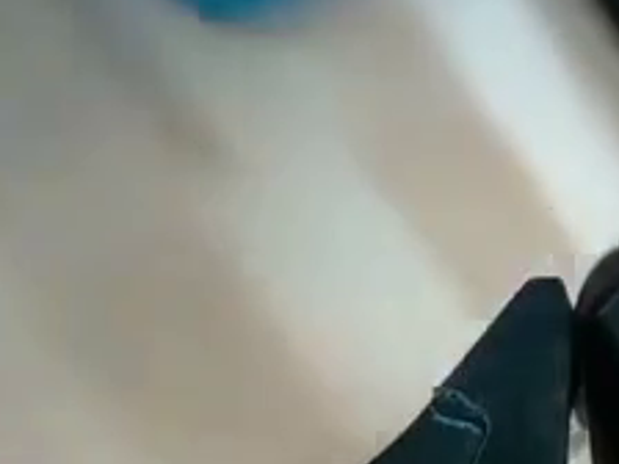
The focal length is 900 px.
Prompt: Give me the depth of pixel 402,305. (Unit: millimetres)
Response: roughly 247 millimeters

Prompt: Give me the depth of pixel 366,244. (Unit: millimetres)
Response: roughly 247 millimeters

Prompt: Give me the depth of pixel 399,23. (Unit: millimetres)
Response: roughly 257 millimeters

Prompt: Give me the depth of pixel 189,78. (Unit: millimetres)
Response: roughly 241 millimeters

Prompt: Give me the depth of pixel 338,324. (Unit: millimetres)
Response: roughly 243 millimeters

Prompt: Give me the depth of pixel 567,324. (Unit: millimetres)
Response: roughly 89 millimeters

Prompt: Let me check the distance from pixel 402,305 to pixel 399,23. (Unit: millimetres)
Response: roughly 80 millimeters

